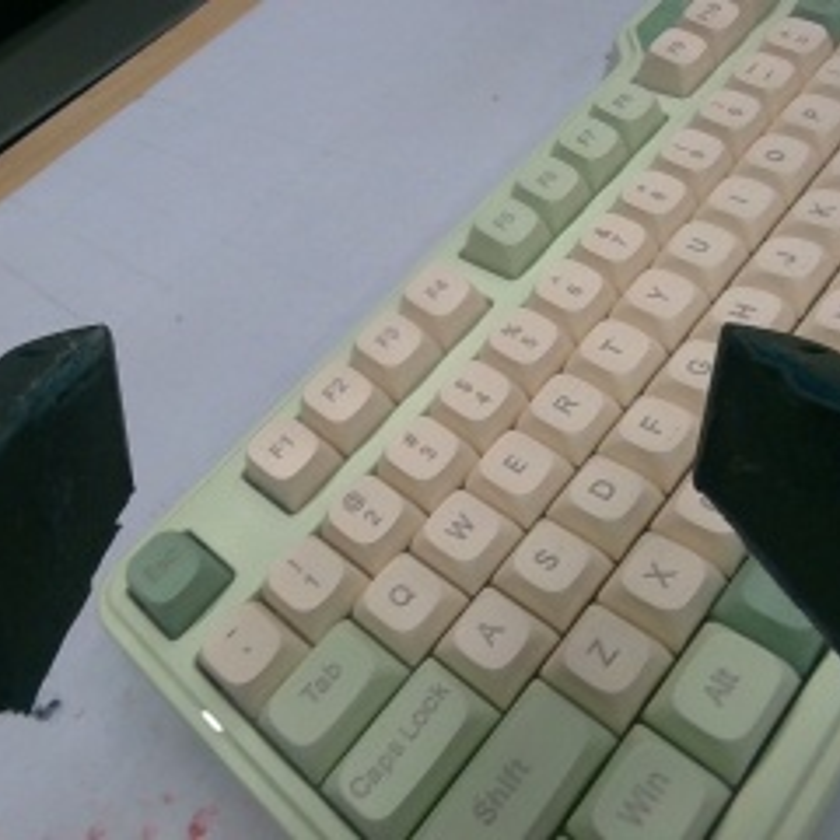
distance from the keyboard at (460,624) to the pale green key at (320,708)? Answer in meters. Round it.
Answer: About 0.03 meters.
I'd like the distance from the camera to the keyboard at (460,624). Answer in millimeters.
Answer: About 148 millimeters from the camera.
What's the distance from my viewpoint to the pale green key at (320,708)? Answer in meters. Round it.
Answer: Looks like 0.14 meters.
